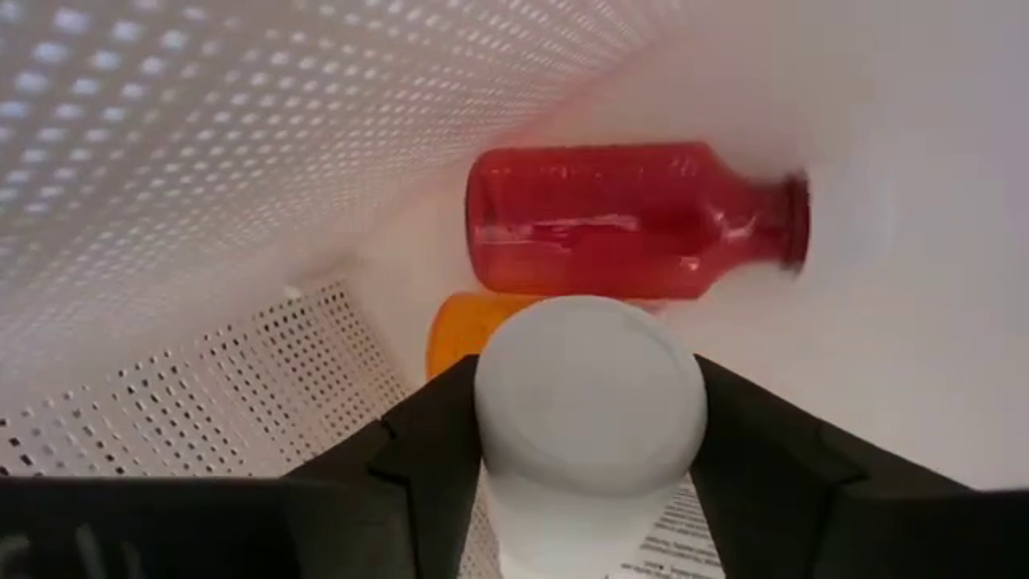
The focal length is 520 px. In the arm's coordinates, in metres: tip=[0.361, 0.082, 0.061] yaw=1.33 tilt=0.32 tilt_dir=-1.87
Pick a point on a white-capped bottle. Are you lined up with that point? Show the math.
White-capped bottle: at (590, 401)
Spot straight below the gripper: (567, 385)
Offset right in the picture: about 0.009 m
Offset up in the picture: about 0.008 m (measured in the arm's xy plane; from this camera angle, the point appears below the landing spot)
Picture right, in the arm's axes = (cos(yaw), sin(yaw)) = (cos(1.33), sin(1.33)) = (0.238, 0.971)
Picture up, in the arm's axes = (-sin(yaw), cos(yaw)) = (-0.971, 0.238)
Move = offset right * picture right + offset up * picture up = 0.009 * (0.238, 0.971) + 0.008 * (-0.971, 0.238) = (-0.006, 0.011) m
Target = tip + move = (0.361, 0.082) + (-0.006, 0.011) = (0.355, 0.093) m
Distance to move = sqrt((-0.006)^2 + 0.011^2) = 0.013 m
Lined up (within 0.02 m)? 0.013 < 0.02, so yes
